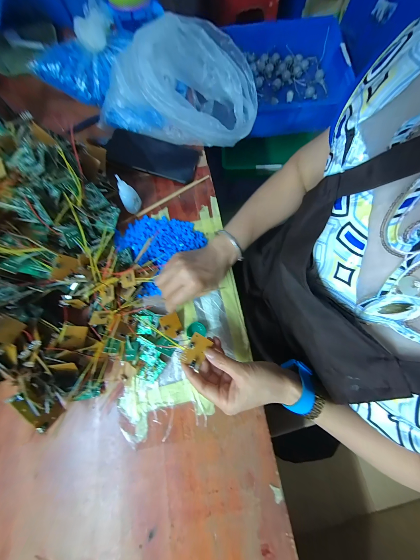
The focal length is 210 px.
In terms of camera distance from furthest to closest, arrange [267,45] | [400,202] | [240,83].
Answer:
1. [267,45]
2. [240,83]
3. [400,202]

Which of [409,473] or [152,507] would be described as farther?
[152,507]

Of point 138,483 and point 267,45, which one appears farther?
point 267,45

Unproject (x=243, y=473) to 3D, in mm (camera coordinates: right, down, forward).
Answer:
(52, 297, 316)

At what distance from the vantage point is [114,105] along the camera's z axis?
412 mm

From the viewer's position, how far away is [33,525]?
306mm

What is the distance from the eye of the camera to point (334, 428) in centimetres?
27.2

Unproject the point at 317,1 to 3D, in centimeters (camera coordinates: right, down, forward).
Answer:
(67.6, -175.8, 130.2)

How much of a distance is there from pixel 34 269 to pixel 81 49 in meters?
0.454

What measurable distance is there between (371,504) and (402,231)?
909mm

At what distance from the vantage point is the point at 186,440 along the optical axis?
1.060 feet

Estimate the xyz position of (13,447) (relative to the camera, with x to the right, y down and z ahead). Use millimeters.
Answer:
(-315, 268, 331)

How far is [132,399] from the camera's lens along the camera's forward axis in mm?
337

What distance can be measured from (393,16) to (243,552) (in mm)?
2118

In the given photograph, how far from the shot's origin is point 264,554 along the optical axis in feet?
0.983

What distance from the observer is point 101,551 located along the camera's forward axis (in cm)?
29.8

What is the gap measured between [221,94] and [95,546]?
80.4 cm

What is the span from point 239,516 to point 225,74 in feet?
2.497

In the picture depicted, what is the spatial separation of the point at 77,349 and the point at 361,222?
0.397 meters

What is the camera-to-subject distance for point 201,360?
0.287m

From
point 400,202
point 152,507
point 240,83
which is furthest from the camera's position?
point 240,83

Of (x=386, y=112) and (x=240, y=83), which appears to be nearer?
(x=386, y=112)

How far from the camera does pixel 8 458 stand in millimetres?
329
